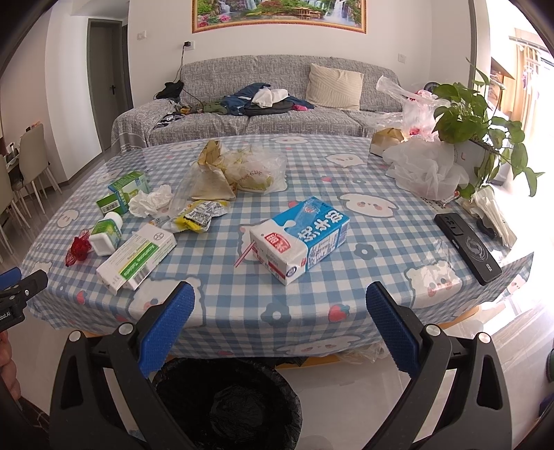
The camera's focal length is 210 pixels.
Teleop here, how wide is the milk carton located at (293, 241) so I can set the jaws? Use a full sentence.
Width-wise, the milk carton located at (293, 241) comes in at 74 mm.
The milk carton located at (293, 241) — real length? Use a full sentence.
Taking its longest dimension, the milk carton located at (293, 241) measures about 114 mm.
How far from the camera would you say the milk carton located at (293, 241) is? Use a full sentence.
The range from the camera to the milk carton located at (293, 241) is 228 mm.
